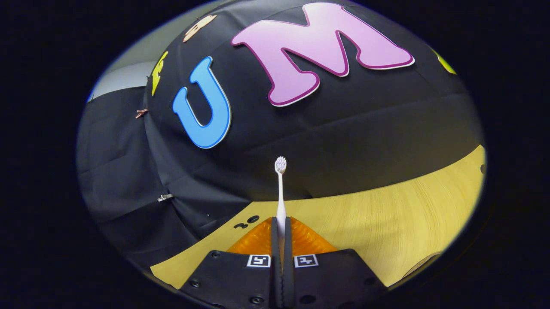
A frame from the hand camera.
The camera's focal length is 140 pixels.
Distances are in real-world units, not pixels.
The direct distance between point x=319, y=183 and point x=220, y=116 works out to 35.1 centimetres.
The vector from point x=219, y=179 to point x=271, y=238 has a length of 48.7 centimetres.
Looking at point x=271, y=238 and point x=220, y=116, the one further back is point x=220, y=116.
Going straight from point x=180, y=153 to point x=160, y=179 covers 34.8 centimetres.
The range from the camera to point x=180, y=153 is 55.4 centimetres.
Looking through the camera, point x=219, y=179 is about 52.6 centimetres away.
